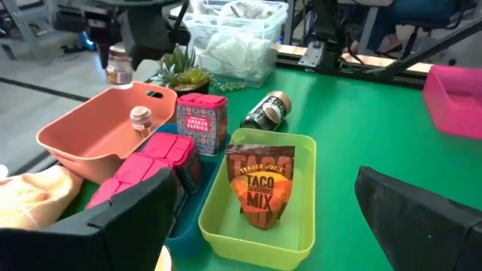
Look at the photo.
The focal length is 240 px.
[request] Could you tell me the width of the brown packet near x=260, y=162 (inches)?
[reply] Around 3 inches, I'd say.
[request] Give me the direct distance from the brown packet near x=260, y=162 to the shallow blue plastic tray near x=184, y=242. Answer in inches.
[reply] Straight line: 5 inches.
